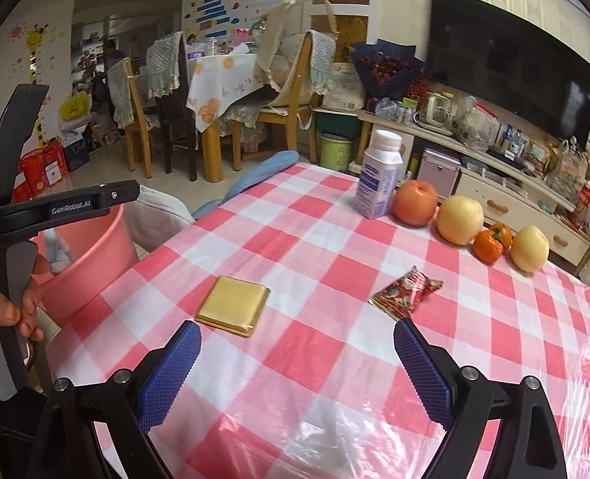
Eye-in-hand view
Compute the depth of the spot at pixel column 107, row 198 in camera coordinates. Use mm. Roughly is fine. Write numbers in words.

One hundred twenty-seven millimetres

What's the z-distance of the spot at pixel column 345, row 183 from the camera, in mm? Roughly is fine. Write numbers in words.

Four hundred eighty-three millimetres

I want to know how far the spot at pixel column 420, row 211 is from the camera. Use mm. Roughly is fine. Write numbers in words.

Three hundred fifty-one millimetres

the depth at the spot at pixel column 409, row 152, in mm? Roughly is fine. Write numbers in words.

One thousand two hundred thirty-three millimetres

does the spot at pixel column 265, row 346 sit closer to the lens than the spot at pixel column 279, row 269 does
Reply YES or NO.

YES

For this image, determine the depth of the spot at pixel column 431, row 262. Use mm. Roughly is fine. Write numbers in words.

Three hundred thirteen millimetres

